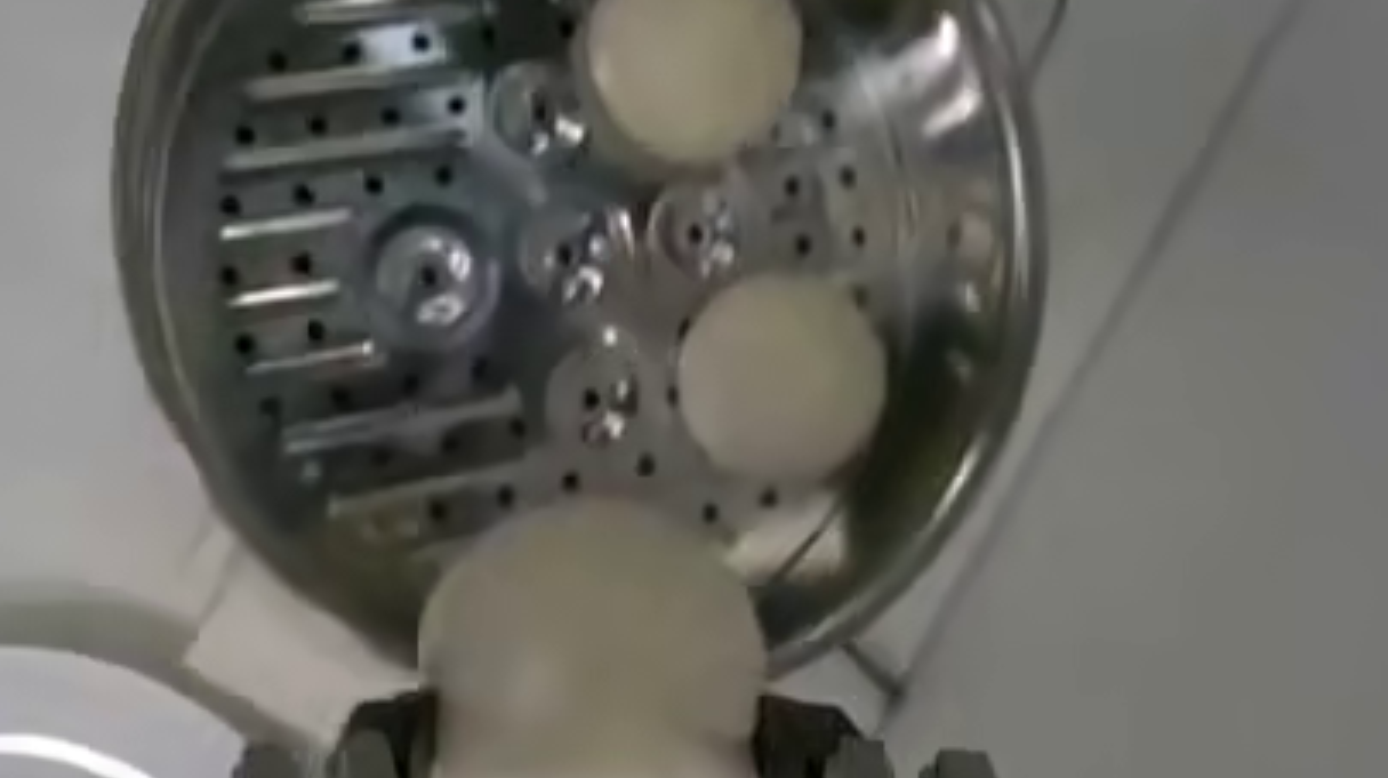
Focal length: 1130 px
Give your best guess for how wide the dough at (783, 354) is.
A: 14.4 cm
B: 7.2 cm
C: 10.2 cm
B
